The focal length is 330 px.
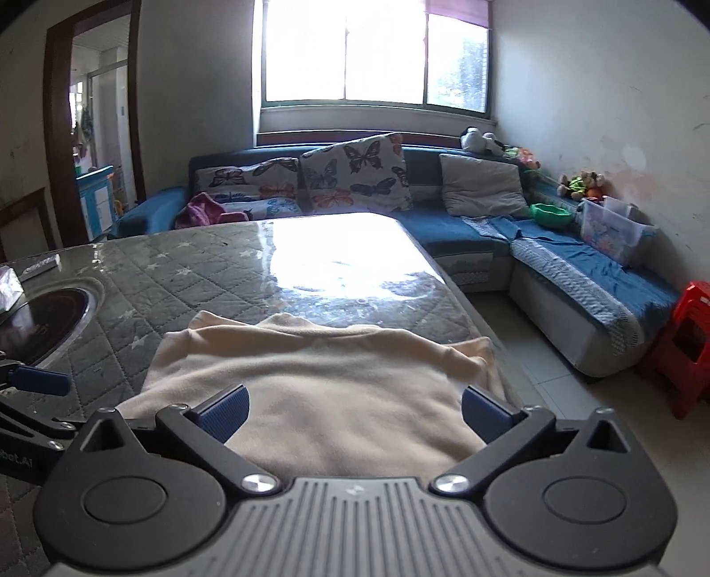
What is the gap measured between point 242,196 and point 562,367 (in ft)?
5.974

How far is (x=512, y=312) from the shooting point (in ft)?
5.238

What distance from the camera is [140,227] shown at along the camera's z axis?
115.6cm

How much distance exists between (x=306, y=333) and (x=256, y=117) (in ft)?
7.057

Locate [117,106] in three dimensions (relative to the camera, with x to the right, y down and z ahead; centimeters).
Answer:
(-296.1, -251.1, 271.3)

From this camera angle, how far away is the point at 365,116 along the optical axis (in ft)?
7.766

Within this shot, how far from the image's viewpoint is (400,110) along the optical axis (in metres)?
2.382

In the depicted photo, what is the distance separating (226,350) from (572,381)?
4.586ft

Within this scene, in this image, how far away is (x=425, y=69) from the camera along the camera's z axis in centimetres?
229.6

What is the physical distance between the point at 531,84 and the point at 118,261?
113.65 inches

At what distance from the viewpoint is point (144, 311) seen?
34.7cm

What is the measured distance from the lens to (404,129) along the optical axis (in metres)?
2.466

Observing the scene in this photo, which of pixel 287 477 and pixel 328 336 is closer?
pixel 287 477

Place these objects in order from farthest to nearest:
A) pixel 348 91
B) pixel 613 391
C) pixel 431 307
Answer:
pixel 348 91
pixel 613 391
pixel 431 307

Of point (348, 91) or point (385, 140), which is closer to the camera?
point (385, 140)

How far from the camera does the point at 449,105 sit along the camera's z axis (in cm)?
251.0

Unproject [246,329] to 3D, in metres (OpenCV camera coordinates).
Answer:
(-0.093, 0.018, 0.275)
